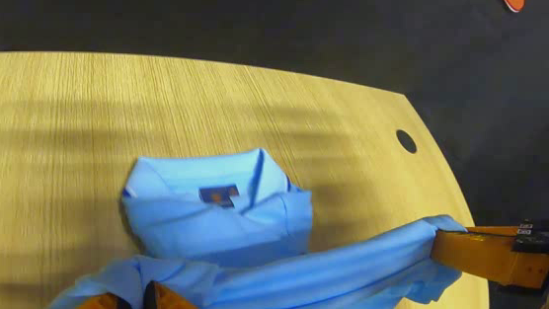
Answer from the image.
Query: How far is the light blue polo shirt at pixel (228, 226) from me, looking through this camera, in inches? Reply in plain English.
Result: The z-distance from the camera to the light blue polo shirt at pixel (228, 226) is 11.2 in.
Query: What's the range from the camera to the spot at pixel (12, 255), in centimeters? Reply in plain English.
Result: The estimated depth of the spot at pixel (12, 255) from the camera is 18.3 cm.
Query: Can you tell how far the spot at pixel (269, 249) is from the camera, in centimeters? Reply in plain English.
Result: The camera is separated from the spot at pixel (269, 249) by 29.4 cm.
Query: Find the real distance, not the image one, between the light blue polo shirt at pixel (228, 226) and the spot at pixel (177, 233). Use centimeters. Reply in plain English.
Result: Going straight from the light blue polo shirt at pixel (228, 226) to the spot at pixel (177, 233) covers 5.0 cm.
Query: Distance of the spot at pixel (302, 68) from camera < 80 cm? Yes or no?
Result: Yes.
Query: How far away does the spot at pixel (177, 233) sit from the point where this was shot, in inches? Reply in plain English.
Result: The range from the camera to the spot at pixel (177, 233) is 10.1 in.
